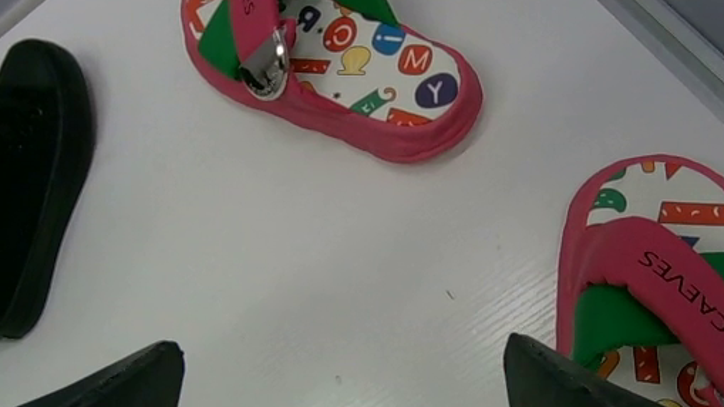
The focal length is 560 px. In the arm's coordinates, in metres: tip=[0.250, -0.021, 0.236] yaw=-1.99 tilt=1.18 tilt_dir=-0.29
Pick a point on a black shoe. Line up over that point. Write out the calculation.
Black shoe: pixel (9, 192)
Spot straight below the gripper: (458, 402)
Offset right in the image ≈ -0.320 m
Offset up in the image ≈ 0.158 m
Image right, in the arm's axes = (cos(yaw), sin(yaw)) = (cos(-1.99), sin(-1.99)) = (-0.407, -0.913)
Image up, in the arm's axes = (-sin(yaw), cos(yaw)) = (0.913, -0.407)
Move = offset right · image right + offset up · image up = -0.320 · (-0.407, -0.913) + 0.158 · (0.913, -0.407) = (0.274, 0.228) m
New position = tip + move = (0.250, -0.021) + (0.274, 0.228) = (0.524, 0.207) m
Length of the move = √(0.274² + 0.228²) = 0.356 m
Lined up before the move (within 0.02 m)? 0.356 ≥ 0.02, so no
